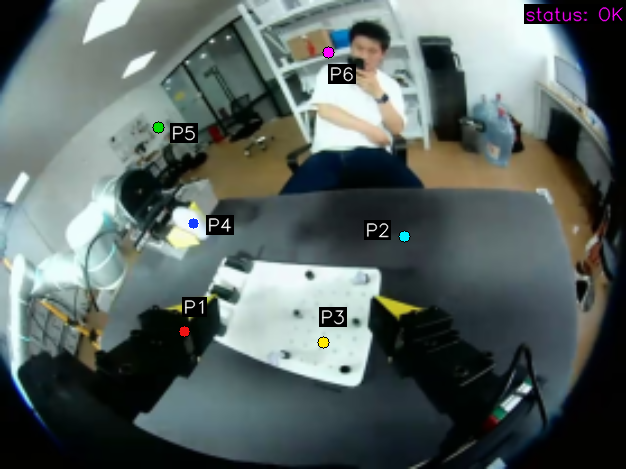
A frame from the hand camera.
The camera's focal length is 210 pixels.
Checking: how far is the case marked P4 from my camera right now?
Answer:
approx. 233 mm
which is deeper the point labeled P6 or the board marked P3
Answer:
the point labeled P6
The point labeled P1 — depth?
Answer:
approx. 67 mm
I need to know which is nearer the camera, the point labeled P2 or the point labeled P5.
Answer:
the point labeled P2
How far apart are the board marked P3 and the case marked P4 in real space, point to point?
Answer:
approx. 220 mm
